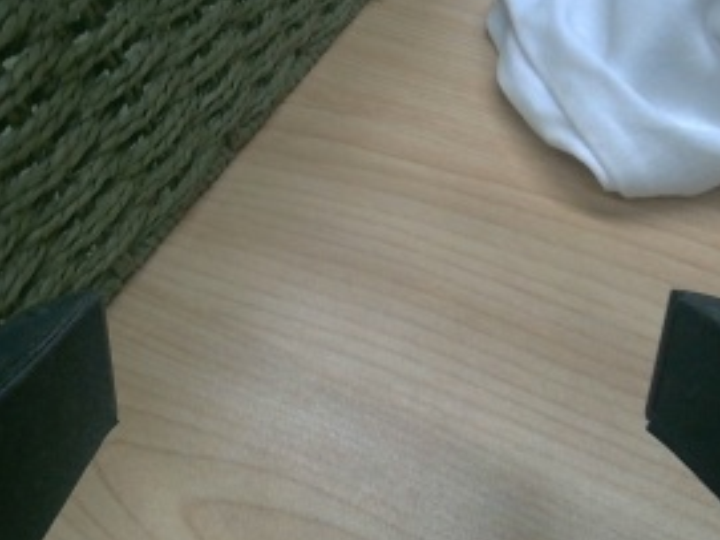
the surface at (256, 432) distance from lens: 14.0 cm
the surface at (402, 262) distance from lens: 16.7 cm
the surface at (474, 517) distance from lens: 13.0 cm
the surface at (476, 187) distance from lens: 18.2 cm
the surface at (649, 461) distance from lens: 13.7 cm
the surface at (375, 235) distance from lens: 17.2 cm
the surface at (11, 224) depth (from camera): 11.9 cm
